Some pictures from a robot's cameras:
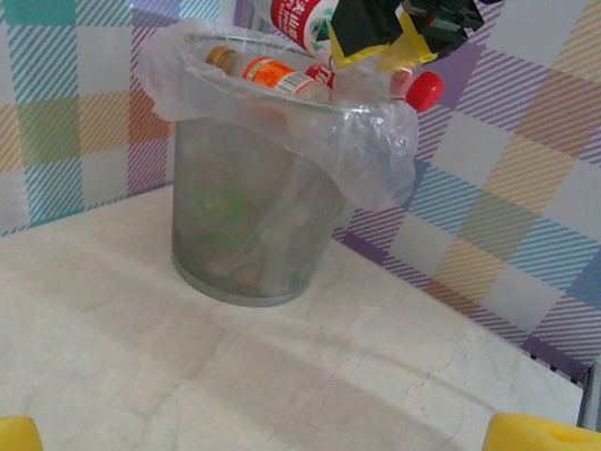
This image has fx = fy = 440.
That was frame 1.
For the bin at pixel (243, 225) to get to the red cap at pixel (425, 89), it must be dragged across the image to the right.
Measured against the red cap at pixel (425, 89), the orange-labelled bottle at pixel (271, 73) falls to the left in the image.
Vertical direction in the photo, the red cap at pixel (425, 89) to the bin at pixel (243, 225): down.
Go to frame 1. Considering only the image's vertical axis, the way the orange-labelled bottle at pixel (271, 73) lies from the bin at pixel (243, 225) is up.
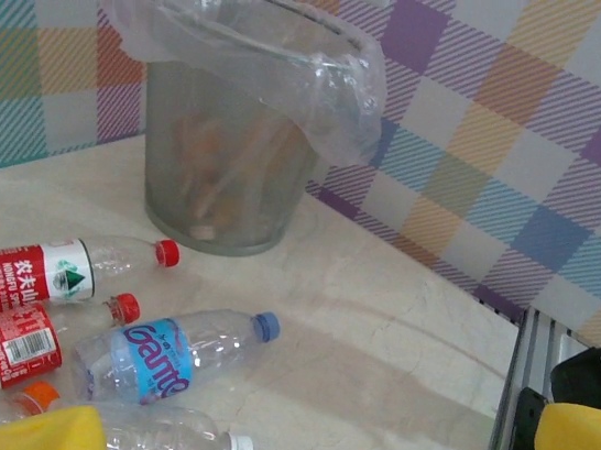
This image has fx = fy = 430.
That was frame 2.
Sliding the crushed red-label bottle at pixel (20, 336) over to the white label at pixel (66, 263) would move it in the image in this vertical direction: up.
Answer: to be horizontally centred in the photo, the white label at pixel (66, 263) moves right.
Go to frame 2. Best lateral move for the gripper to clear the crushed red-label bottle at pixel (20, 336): right.
